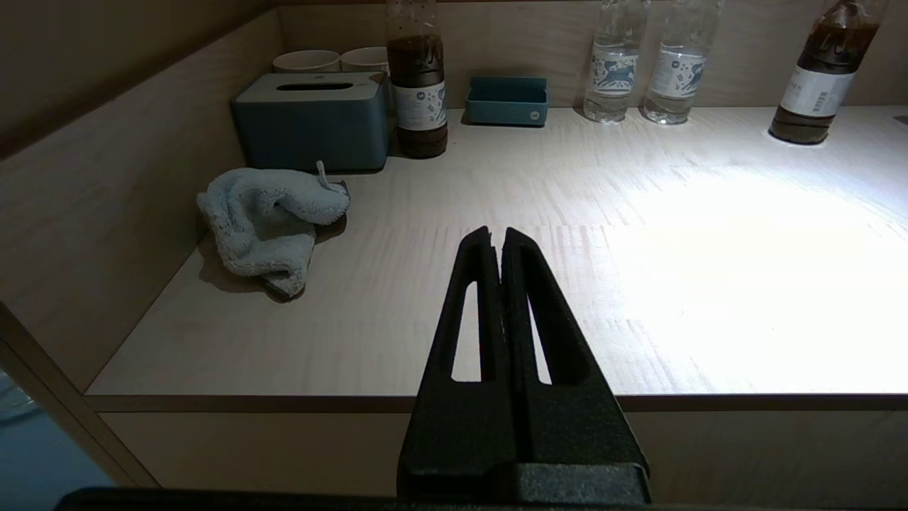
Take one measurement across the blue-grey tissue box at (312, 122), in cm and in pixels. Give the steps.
Real size ≈ 16.5 cm
Endpoints: (236, 124), (386, 121)
Size in pixels = √((386 − 236)² + (124 − 121)²) = 150 px
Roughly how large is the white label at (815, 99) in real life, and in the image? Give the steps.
Real size ≈ 5.1 cm
Endpoints: (814, 116), (819, 72)
Size in pixels = √((819 − 814)² + (116 − 72)²) = 44 px
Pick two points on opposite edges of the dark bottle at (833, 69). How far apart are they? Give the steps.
Real size ≈ 6.4 cm
Endpoints: (801, 54), (852, 78)
Size in pixels = √((852 − 801)² + (78 − 54)²) = 56 px
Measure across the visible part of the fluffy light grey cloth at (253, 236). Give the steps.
Real size ≈ 10.3 cm
Endpoints: (233, 273), (290, 170)
Size in pixels = √((290 − 233)² + (273 − 170)²) = 118 px
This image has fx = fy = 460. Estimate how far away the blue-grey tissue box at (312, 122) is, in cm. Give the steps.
Depth = focal length × real size / size in pixels = 460 × 16.5 / 150 = 50.6 cm
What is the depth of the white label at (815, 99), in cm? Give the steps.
Depth = focal length × real size / size in pixels = 460 × 5.1 / 44 = 53.3 cm
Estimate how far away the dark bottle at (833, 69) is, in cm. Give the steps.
Depth = focal length × real size / size in pixels = 460 × 6.4 / 56 = 52.6 cm
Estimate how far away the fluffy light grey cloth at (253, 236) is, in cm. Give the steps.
Depth = focal length × real size / size in pixels = 460 × 10.3 / 118 = 40.2 cm
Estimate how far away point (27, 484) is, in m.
0.502
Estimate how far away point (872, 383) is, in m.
0.316
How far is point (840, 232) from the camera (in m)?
0.455
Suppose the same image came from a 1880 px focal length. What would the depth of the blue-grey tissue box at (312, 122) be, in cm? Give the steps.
Depth = focal length × real size / size in pixels = 1880 × 16.5 / 150 = 206.8 cm
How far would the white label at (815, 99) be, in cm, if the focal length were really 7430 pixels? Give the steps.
Depth = focal length × real size / size in pixels = 7430 × 5.1 / 44 = 861.2 cm
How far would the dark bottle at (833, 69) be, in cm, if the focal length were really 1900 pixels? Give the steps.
Depth = focal length × real size / size in pixels = 1900 × 6.4 / 56 = 217.1 cm
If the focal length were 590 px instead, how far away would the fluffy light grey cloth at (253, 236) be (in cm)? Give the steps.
Depth = focal length × real size / size in pixels = 590 × 10.3 / 118 = 51.5 cm
